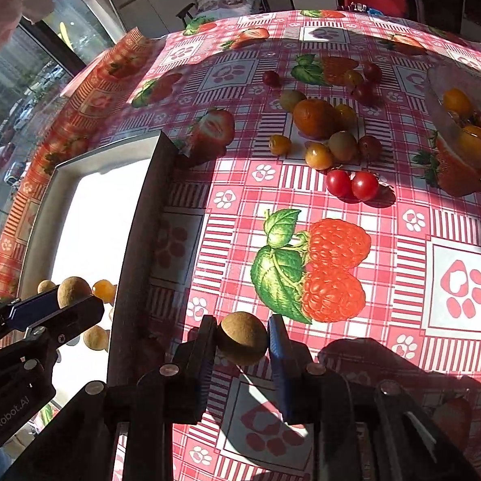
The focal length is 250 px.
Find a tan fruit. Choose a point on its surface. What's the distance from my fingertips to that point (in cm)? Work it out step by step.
Where the fingertips would meet: at (242, 328), depth ≈ 12.9 cm
Tan fruit: at (243, 338), depth ≈ 11.0 cm
Forward = object depth − fingertip depth = 11.0 − 12.9 = -1.9 cm
Right of the fingertips ≈ 0.0 cm
Down from the fingertips ≈ -0.1 cm
Total distance = √(forward² + right² + down²) = √((-1.9)² + 0.0² + (-0.1)²) = 1.9 cm
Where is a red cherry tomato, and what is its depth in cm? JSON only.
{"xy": [365, 184], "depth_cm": 15.9}
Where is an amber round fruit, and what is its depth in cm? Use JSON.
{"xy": [315, 117], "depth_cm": 17.6}
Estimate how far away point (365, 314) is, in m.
0.153
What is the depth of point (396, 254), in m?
0.156
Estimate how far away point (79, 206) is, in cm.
27.2
